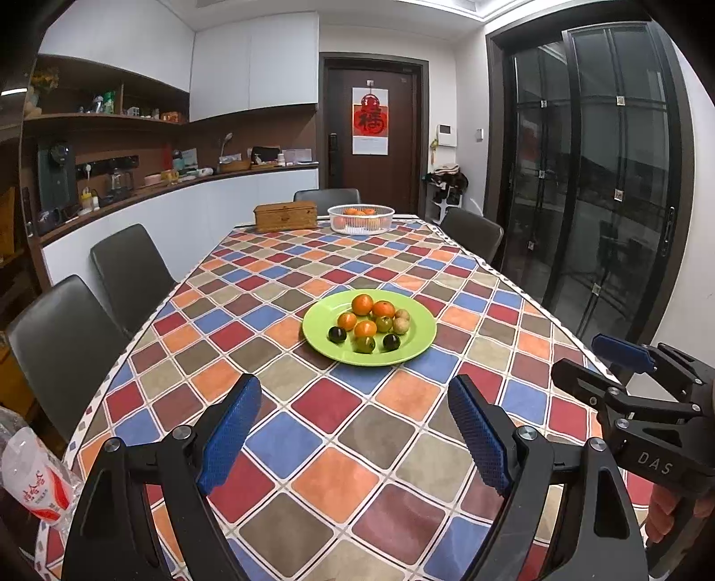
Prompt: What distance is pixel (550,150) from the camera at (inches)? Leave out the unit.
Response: 46.7

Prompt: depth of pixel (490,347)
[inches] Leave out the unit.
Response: 16.6

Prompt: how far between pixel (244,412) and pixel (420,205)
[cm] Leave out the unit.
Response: 257.8

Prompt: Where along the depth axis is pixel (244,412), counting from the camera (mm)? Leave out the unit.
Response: 100

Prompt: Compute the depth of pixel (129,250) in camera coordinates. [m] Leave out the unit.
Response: 0.843

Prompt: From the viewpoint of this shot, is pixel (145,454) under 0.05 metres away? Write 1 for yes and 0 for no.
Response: 0

